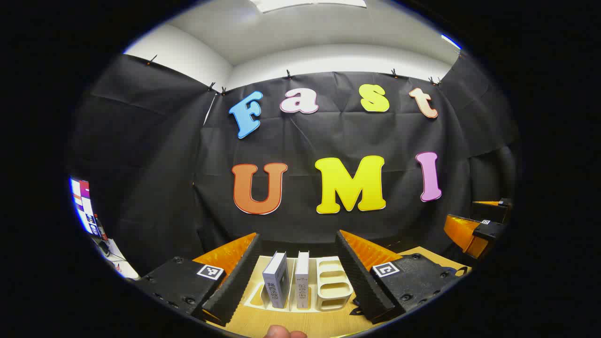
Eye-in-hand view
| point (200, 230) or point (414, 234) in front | point (414, 234) |
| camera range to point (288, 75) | 87 cm |
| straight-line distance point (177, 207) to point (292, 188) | 62 cm |
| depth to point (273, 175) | 69 cm |
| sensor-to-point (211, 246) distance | 63 cm |
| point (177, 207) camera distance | 55 cm |
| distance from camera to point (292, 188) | 67 cm |
